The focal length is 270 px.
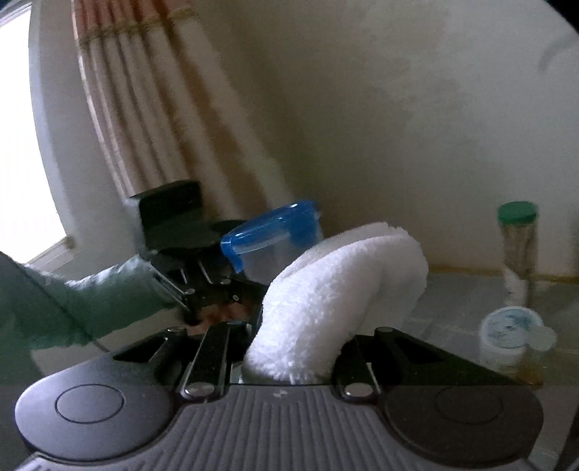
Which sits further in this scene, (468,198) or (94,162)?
(94,162)

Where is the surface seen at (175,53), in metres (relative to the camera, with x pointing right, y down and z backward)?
(-0.281, -0.507, -0.551)

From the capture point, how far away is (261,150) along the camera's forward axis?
0.616 metres

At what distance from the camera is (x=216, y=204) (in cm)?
60.9

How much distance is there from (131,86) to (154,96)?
98 millimetres

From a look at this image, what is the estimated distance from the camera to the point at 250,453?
0.119 ft

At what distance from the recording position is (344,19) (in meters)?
0.424

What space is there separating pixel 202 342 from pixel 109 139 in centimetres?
71.6

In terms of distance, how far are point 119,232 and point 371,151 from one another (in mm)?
737

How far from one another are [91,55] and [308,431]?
0.915 meters

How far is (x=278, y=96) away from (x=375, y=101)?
32.8 centimetres

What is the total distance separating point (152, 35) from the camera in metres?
0.532

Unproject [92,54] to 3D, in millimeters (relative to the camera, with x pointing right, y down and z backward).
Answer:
(-539, -542, -486)

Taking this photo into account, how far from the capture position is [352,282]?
87 millimetres

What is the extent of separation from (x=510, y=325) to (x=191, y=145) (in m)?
0.666

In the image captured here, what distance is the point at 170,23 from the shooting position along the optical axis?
21.44 inches

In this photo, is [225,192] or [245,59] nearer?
[225,192]

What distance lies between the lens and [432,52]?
33.6cm

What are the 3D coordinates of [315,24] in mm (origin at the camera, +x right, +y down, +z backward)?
(78, -519, -485)

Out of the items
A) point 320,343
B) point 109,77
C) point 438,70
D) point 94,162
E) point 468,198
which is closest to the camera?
point 320,343

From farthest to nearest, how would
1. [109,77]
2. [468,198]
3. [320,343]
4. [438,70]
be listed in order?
[109,77] > [468,198] > [438,70] > [320,343]

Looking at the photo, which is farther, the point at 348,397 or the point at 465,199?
the point at 465,199

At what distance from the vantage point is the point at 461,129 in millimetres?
377
